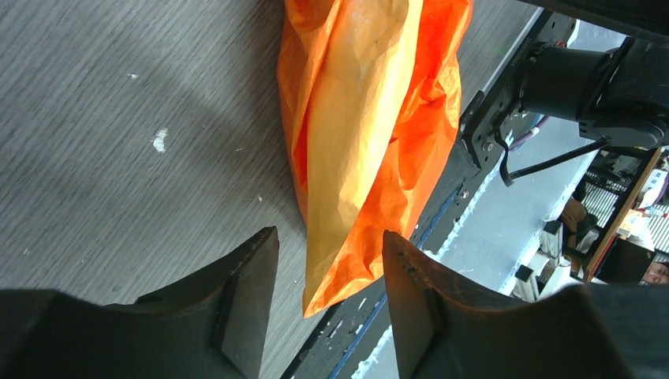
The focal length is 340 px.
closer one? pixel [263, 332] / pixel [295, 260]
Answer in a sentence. Of pixel [263, 332] and pixel [295, 260], the lower depth value goes to pixel [263, 332].
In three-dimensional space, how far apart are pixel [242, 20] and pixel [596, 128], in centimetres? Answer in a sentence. The 3D distance between pixel [242, 20] and pixel [596, 128] comes to 29 cm.
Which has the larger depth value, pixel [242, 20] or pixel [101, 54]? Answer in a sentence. Comparing how far pixel [242, 20] and pixel [101, 54] are from the camera, the farther is pixel [242, 20].
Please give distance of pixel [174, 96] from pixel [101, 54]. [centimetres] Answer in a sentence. The 3D distance between pixel [174, 96] and pixel [101, 54] comes to 3 cm.
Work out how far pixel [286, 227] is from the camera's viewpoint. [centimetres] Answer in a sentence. Seen from the camera, pixel [286, 227] lies at a depth of 21 cm.
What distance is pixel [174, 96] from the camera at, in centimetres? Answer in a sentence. The scene depth at pixel [174, 96] is 14 cm.
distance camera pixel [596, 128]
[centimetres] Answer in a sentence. Along the camera's viewing axis, pixel [596, 128] is 28 cm out.
